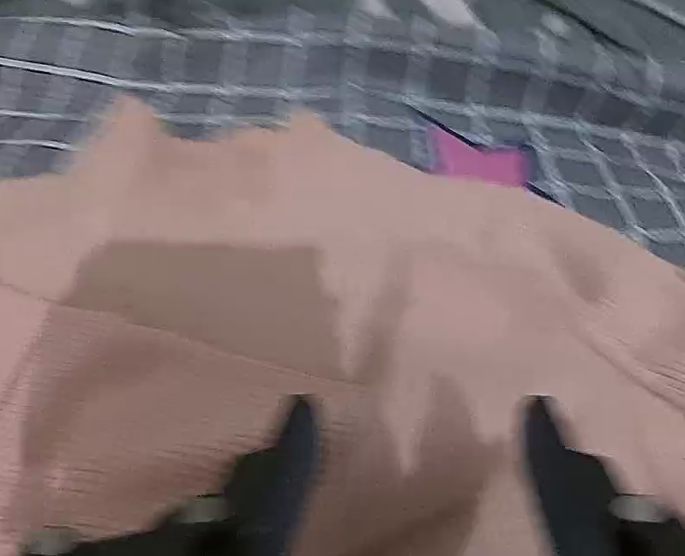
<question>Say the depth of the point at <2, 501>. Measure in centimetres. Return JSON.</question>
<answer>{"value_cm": 13.7}</answer>
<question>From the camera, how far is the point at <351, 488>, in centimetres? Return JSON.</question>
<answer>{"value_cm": 16.0}</answer>
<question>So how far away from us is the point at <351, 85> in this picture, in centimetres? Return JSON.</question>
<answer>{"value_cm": 34.5}</answer>
